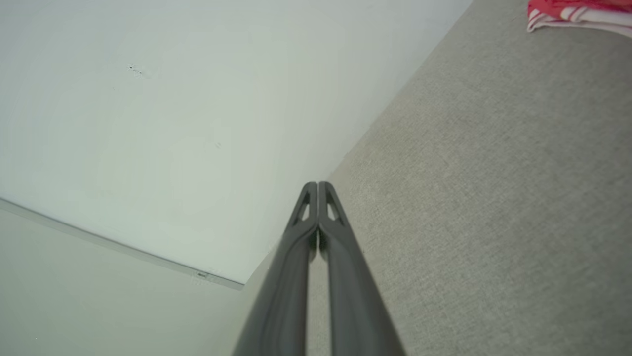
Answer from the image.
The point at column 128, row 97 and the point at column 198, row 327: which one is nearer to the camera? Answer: The point at column 128, row 97.
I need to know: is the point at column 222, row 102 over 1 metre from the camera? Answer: Nope.
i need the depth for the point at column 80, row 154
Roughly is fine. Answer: 0.74 metres.
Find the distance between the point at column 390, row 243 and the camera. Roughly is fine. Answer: 0.24 metres.
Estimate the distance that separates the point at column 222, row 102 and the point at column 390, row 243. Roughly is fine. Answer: 0.56 metres.
